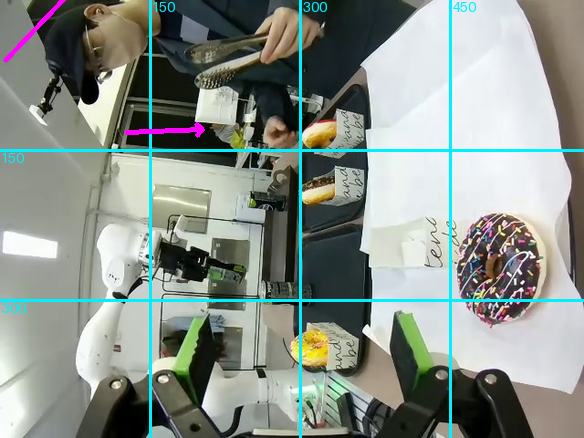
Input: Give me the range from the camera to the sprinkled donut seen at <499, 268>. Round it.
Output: 0.2 m
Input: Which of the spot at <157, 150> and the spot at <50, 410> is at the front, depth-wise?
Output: the spot at <50, 410>
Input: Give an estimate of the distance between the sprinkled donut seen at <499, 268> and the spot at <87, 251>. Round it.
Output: 4.0 m
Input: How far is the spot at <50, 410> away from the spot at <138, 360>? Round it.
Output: 1.3 m
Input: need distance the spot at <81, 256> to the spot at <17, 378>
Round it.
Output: 1.7 m
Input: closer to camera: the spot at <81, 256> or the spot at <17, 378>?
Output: the spot at <17, 378>
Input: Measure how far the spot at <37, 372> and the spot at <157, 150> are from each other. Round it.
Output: 2.9 m
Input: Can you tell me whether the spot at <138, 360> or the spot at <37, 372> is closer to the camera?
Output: the spot at <37, 372>
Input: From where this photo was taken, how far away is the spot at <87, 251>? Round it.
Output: 3.4 m
